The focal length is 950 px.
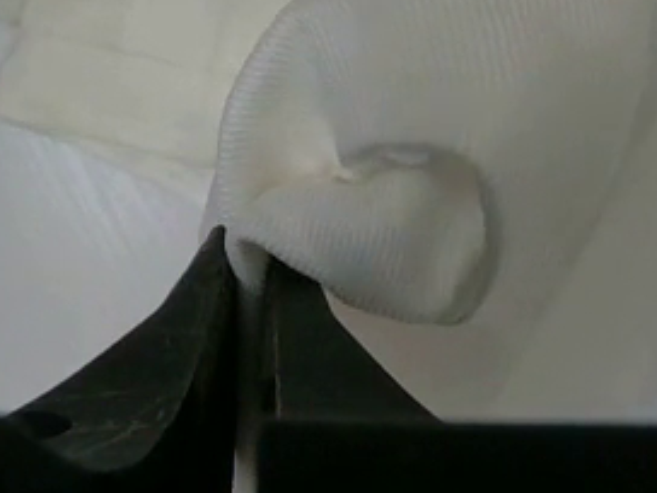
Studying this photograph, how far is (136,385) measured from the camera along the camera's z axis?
0.086 metres

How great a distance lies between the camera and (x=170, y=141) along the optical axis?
0.338 m

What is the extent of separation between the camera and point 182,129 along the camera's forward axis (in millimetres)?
336

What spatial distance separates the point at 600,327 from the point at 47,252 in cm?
20.1

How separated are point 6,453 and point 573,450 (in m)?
0.021

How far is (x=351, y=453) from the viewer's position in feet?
0.113

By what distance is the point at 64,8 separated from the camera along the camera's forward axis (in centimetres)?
33.2

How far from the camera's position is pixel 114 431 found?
0.245ft

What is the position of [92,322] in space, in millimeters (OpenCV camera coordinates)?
(-89, 28, 363)

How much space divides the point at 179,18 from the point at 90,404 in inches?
10.37

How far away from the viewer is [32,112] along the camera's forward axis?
0.344 metres

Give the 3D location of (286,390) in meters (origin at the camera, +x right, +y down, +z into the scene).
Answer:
(-0.004, 0.012, 0.086)

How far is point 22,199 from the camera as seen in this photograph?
35.5cm

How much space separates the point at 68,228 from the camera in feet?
1.163

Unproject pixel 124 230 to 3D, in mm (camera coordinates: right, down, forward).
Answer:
(-76, -6, 351)
